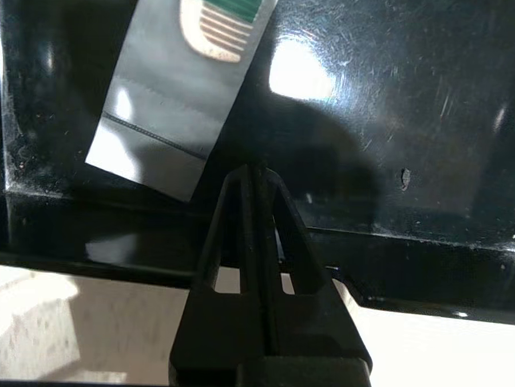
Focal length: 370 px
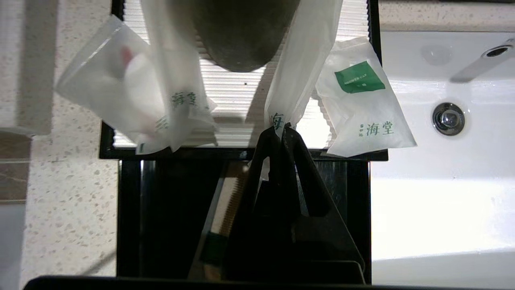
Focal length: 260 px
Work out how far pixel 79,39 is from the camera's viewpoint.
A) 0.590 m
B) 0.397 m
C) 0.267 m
C
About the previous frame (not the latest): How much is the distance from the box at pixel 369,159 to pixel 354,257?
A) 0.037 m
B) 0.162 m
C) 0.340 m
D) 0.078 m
A
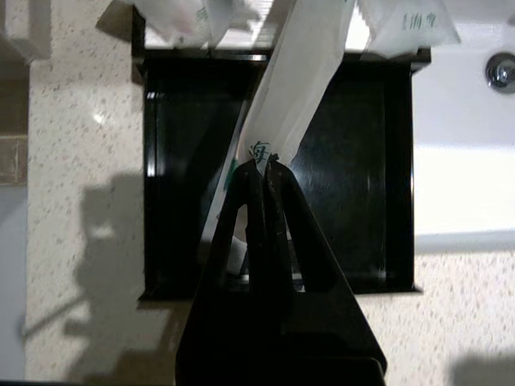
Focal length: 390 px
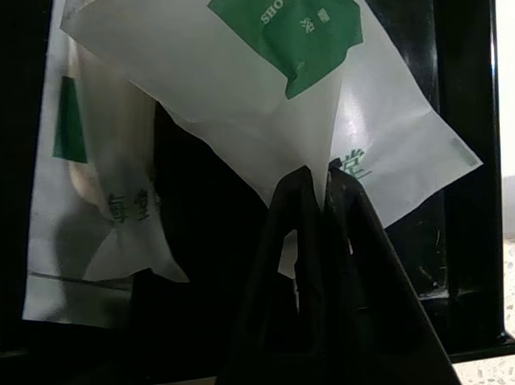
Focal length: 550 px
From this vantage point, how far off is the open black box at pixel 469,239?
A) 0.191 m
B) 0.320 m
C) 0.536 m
A
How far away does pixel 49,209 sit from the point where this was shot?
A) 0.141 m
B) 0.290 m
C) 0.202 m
C
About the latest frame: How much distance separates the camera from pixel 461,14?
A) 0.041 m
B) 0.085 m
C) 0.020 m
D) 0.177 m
D
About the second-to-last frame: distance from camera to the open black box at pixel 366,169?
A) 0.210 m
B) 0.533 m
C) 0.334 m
C
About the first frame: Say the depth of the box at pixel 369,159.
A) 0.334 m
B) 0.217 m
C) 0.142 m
C
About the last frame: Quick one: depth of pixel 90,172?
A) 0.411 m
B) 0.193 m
B
